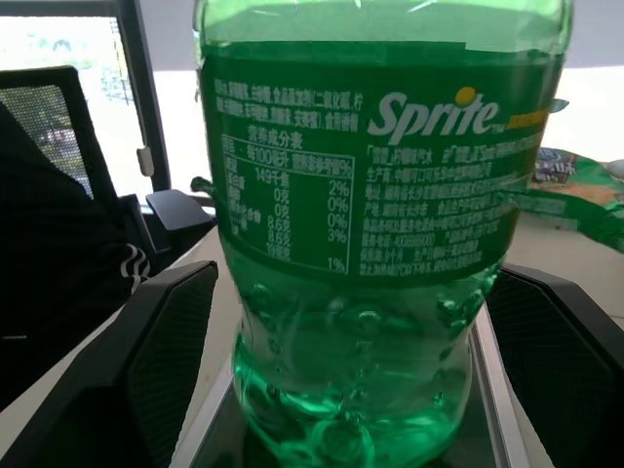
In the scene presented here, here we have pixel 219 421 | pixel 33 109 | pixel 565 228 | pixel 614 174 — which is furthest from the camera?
pixel 33 109

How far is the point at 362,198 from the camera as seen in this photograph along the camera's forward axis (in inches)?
2.37

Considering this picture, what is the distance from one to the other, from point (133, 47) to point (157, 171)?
32.4 cm

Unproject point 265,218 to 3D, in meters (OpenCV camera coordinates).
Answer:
(-0.008, -0.003, 0.068)

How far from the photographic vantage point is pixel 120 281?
0.574 meters

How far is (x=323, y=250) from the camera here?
6.5 centimetres

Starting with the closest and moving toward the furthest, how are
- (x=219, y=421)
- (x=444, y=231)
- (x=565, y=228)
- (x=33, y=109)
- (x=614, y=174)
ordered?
(x=444, y=231), (x=219, y=421), (x=565, y=228), (x=614, y=174), (x=33, y=109)

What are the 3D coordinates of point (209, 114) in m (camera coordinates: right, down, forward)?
(-0.019, -0.022, 0.071)

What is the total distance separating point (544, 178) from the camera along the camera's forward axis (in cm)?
42.5

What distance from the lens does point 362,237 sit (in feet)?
0.206

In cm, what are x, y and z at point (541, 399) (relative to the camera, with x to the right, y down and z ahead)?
(4.4, 3.1, 7.2)

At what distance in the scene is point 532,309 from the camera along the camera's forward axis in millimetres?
76

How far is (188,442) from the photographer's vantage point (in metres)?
0.109

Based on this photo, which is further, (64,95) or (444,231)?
(64,95)

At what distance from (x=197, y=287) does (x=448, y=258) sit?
0.053 meters

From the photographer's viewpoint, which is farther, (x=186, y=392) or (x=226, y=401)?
(x=226, y=401)

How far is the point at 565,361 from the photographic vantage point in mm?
66

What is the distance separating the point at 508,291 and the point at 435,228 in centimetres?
3.5

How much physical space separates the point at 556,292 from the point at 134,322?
3.00 inches

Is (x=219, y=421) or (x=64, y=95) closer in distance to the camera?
(x=219, y=421)

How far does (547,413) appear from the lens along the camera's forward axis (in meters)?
0.071
